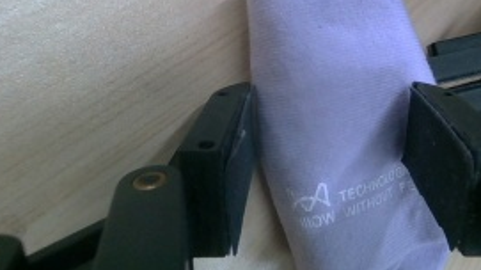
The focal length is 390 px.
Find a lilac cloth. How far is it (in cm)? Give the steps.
Location: (338, 57)
Edges: (261, 131), (406, 118)
Apparent size = sqrt((406 - 261)^2 + (131 - 118)^2) = 146 px
True size ≈ 3.6 cm
Distance from the camera = focal length * true size / apparent size = 390 * 3.6 / 146 = 9.6 cm
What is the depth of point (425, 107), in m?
0.084
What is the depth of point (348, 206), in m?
0.092
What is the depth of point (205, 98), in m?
0.103
